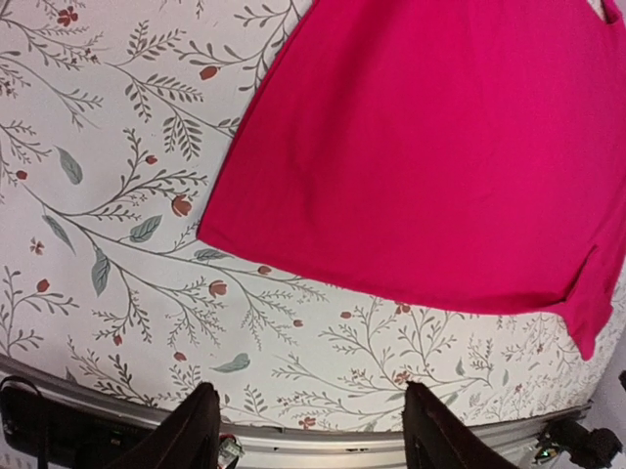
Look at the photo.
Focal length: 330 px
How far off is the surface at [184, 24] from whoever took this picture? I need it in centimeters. ~16.2 centimeters
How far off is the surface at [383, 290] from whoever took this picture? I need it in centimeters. ~24.3 centimeters
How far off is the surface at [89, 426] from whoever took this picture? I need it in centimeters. ~17.8 centimeters
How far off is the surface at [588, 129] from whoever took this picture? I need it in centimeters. ~30.5 centimeters
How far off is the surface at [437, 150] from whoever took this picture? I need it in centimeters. ~23.2 centimeters
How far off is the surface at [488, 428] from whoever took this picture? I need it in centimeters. ~36.3 centimeters
